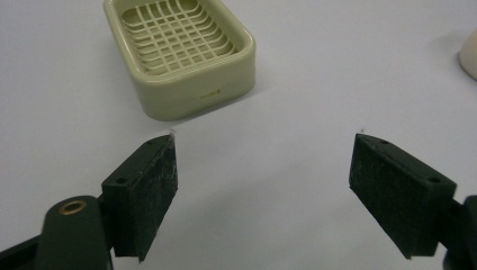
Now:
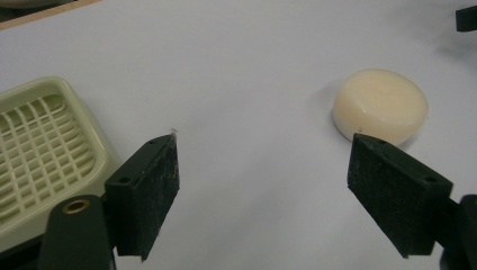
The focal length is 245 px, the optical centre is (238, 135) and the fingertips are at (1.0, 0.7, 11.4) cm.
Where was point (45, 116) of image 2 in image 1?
[178, 14]
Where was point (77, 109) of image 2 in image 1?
[220, 8]
